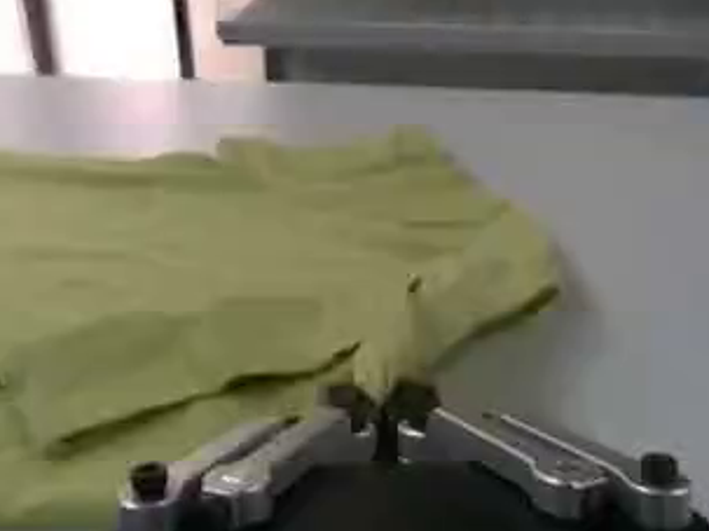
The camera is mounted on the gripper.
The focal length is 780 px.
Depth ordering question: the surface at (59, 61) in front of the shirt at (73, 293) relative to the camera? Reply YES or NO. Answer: NO
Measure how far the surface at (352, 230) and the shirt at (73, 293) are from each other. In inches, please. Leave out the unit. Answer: 5.7
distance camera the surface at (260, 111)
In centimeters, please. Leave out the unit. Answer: 61.4
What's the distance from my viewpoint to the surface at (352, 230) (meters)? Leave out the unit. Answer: 0.415
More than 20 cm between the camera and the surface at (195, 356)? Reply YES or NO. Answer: YES
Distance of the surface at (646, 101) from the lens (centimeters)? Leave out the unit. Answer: 62.0
